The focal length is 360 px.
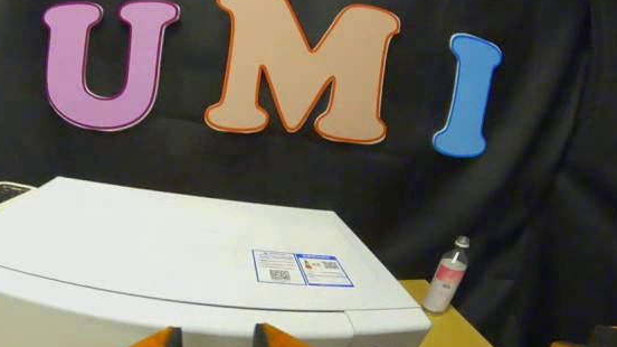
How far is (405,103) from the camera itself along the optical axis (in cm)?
66.6

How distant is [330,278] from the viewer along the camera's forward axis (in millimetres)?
295

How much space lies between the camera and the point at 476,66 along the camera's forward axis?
666mm

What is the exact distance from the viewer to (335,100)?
24.78 inches

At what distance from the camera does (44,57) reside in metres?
0.56

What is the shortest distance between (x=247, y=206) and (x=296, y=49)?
33.7 cm

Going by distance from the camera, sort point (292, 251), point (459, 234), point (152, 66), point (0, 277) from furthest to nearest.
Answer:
point (459, 234), point (152, 66), point (292, 251), point (0, 277)

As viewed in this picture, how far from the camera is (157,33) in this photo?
0.57 meters

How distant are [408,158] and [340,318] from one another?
50.3 cm

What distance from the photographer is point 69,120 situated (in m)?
0.59

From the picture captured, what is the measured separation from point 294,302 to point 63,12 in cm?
74.6

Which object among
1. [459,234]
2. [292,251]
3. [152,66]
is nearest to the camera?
[292,251]

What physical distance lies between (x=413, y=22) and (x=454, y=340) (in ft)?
2.24

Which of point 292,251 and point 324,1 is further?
point 324,1

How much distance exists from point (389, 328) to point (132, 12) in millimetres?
689

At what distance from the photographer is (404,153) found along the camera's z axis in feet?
2.25

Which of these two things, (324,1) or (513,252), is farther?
(513,252)

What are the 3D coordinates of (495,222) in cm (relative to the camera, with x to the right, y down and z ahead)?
(45.8, 12.7, 77.0)

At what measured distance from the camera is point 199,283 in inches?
9.54

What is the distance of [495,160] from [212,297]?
68.0cm

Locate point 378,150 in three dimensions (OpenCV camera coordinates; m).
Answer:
(0.135, -0.049, 0.674)

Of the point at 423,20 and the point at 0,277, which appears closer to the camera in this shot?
the point at 0,277

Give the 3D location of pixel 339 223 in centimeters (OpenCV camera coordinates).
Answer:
(4.0, 6.9, 43.8)
